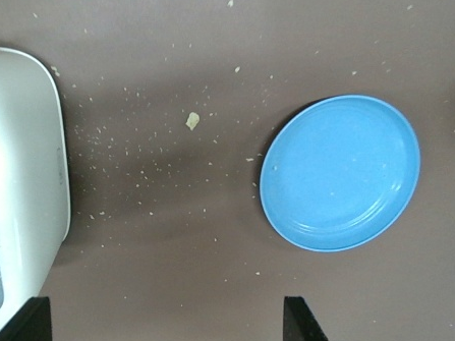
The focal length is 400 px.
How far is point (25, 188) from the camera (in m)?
0.30
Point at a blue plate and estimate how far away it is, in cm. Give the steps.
Location: (340, 172)
Edge pixels: (279, 233), (399, 113)
Span in the image = √((399 − 279)² + (233 − 113)²) = 170 px
True span ≈ 19.6 cm
Depth = focal length × true span / span in the image = 400 × 19.6 / 170 = 46.1 cm
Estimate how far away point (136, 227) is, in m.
0.48
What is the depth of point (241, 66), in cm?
43.4
